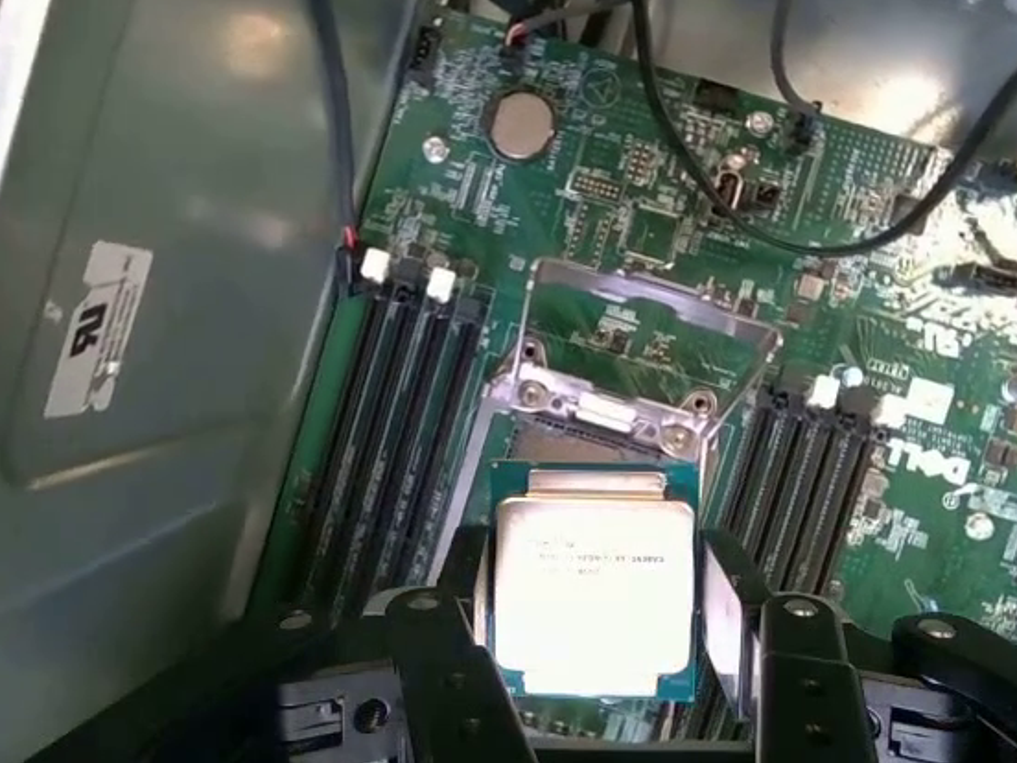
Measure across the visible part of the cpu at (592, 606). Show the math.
True span ≈ 4.4 cm
Edges: (590, 697), (596, 467)
Span in pixels = √((596 − 590)² + (697 − 467)²) = 230 px
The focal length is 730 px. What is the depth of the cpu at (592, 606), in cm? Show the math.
Depth = focal length × true span / span in pixels = 730 × 4.4 / 230 = 14.0 cm
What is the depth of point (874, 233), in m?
0.225
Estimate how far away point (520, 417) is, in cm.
22.7
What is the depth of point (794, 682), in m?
0.082
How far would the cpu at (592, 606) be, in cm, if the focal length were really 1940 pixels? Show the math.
Depth = focal length × true span / span in pixels = 1940 × 4.4 / 230 = 37.1 cm
